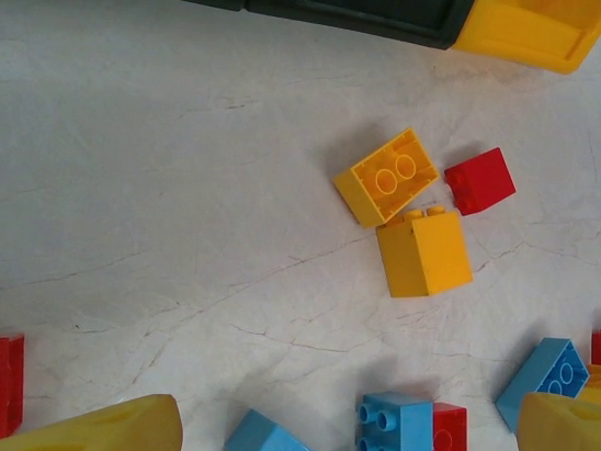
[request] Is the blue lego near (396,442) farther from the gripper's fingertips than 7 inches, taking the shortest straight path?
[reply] no
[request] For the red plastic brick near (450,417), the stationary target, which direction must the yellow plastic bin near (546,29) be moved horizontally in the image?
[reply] left
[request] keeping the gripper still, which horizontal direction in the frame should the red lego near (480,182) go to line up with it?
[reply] left
